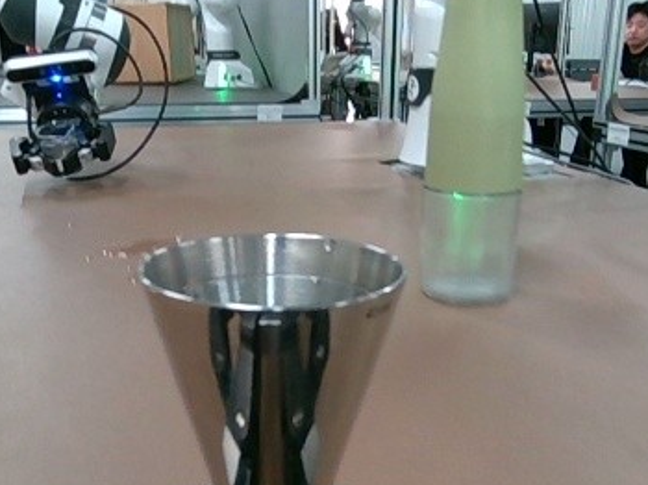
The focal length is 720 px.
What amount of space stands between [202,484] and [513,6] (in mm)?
361

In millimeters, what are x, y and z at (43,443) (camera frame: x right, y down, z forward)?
(-134, 96, 339)

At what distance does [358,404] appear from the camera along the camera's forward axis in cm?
12.6

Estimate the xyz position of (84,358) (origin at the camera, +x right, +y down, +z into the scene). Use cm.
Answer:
(-14.5, 7.0, 43.2)

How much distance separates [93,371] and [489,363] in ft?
0.77

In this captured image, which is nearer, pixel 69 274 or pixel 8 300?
pixel 8 300

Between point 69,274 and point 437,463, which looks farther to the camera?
point 69,274

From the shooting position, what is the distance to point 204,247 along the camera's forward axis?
145mm

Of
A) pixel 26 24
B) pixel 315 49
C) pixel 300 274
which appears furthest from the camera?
pixel 315 49

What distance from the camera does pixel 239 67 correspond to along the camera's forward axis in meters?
2.84

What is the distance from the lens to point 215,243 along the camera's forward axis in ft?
0.48

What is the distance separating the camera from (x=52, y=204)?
2.782 feet

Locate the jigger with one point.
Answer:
[273,339]

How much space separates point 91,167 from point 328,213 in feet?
1.56

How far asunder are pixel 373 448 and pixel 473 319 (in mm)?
186

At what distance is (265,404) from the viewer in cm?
11.3

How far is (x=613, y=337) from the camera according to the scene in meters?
0.47

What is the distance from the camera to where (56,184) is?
37.99 inches
